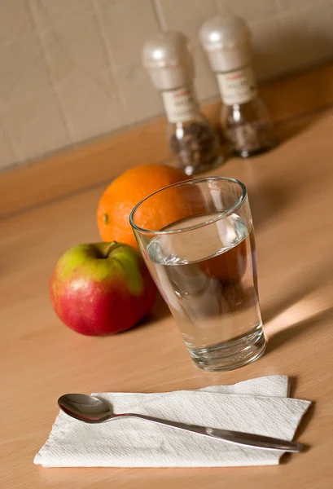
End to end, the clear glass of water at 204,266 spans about 116 millimetres.
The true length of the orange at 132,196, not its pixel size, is 77 millimetres.
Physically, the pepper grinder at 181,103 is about 136 millimetres in length.
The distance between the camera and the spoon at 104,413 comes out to 639 millimetres.
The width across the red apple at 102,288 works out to 71 millimetres.
